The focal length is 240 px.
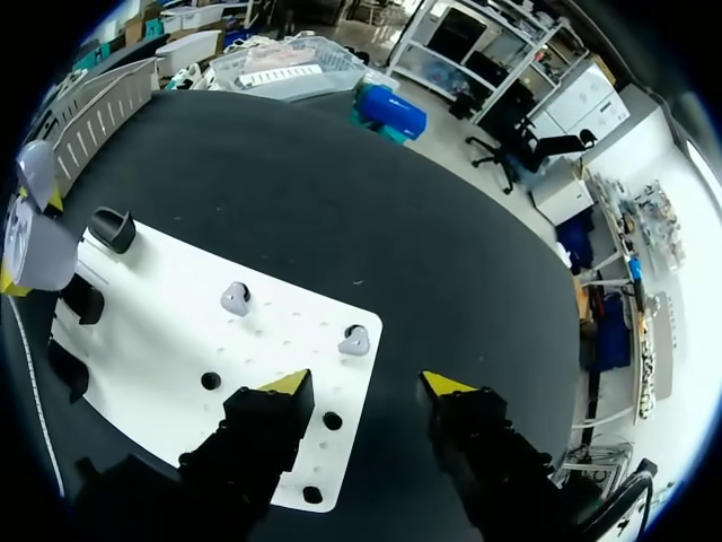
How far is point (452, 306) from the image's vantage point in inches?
8.23

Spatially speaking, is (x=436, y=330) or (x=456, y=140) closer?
(x=436, y=330)

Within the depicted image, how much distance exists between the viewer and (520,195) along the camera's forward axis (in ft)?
6.259

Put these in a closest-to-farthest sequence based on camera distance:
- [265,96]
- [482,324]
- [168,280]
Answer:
[168,280], [482,324], [265,96]

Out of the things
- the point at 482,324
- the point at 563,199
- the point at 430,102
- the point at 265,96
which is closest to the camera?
the point at 482,324

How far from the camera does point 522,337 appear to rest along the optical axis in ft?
0.765

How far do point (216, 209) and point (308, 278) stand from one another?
0.101 m

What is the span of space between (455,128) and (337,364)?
102.19 inches

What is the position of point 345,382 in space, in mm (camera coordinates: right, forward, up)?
(-13, 148, -66)

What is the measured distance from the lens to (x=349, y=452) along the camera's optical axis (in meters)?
0.131

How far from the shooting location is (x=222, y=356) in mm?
127

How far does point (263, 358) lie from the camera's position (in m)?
0.136

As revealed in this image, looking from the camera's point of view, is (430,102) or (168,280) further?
(430,102)

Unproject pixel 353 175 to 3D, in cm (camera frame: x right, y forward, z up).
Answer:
(-1.2, 22.0, 10.8)

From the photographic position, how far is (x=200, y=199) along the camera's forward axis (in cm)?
16.0

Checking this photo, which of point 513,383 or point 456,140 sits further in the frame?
point 456,140

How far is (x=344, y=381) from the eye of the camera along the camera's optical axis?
0.486 feet

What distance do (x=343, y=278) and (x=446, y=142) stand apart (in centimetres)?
210.6

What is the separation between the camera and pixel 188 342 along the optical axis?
0.121 metres

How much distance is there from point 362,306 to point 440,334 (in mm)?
73

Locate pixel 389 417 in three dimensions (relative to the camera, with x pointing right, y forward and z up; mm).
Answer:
(18, 158, -100)

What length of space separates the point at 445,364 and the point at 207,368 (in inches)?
7.16

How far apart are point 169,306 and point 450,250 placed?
0.251 meters
